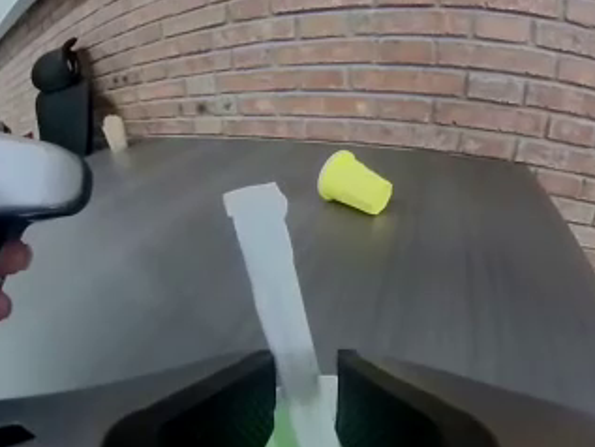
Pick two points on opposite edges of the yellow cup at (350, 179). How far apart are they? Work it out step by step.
Real span ≈ 9.1 cm
Opposite edges: (321, 170), (391, 193)
Span in the image = √((391 - 321)² + (193 - 170)²) = 74 px
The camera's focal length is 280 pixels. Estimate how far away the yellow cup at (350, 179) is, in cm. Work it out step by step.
Depth = focal length · real span / span in the image = 280 · 9.1 / 74 = 34.4 cm
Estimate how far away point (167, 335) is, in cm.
21.7
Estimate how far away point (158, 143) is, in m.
0.775
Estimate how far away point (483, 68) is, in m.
0.448
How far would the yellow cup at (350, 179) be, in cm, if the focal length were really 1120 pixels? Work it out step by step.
Depth = focal length · real span / span in the image = 1120 · 9.1 / 74 = 137.7 cm
